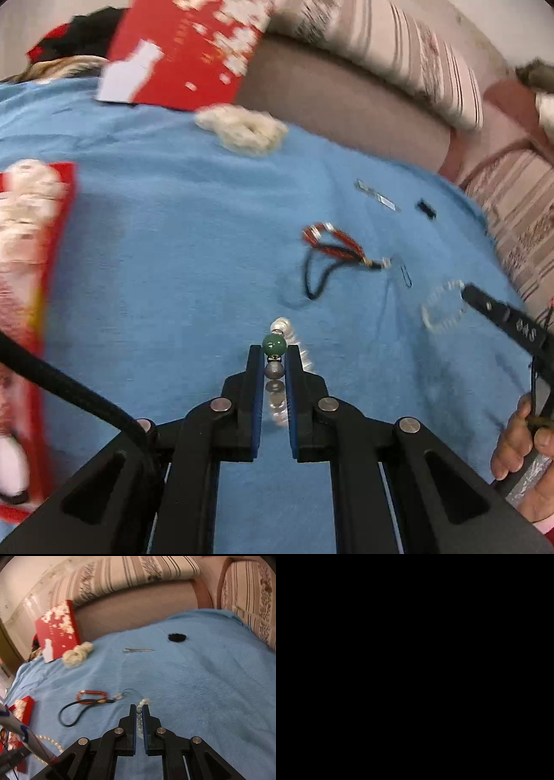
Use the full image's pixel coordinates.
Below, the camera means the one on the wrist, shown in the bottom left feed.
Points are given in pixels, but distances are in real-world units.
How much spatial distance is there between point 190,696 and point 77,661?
1.087 feet

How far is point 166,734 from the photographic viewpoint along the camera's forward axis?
0.067m

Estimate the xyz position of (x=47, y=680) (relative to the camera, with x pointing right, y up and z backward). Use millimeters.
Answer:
(-330, -38, -328)

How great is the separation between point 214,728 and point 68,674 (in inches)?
15.06

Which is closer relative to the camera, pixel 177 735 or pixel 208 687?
pixel 177 735

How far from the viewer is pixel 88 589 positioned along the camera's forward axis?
357 millimetres

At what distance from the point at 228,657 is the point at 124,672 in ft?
0.819

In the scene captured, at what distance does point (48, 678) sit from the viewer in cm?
34.3

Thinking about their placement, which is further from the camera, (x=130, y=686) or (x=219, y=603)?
(x=219, y=603)

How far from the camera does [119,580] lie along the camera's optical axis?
342mm

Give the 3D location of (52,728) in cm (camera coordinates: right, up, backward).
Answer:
(-19.9, -13.4, -18.4)

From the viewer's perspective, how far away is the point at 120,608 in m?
0.438

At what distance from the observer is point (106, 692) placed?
0.749 feet

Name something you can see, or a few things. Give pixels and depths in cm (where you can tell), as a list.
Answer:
- blue blanket (205, 679): 17.9 cm
- pale bead bracelet (144, 702)

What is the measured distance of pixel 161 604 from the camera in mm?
423

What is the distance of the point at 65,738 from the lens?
0.165 metres

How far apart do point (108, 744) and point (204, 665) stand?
0.718ft

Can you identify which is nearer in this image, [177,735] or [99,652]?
[177,735]
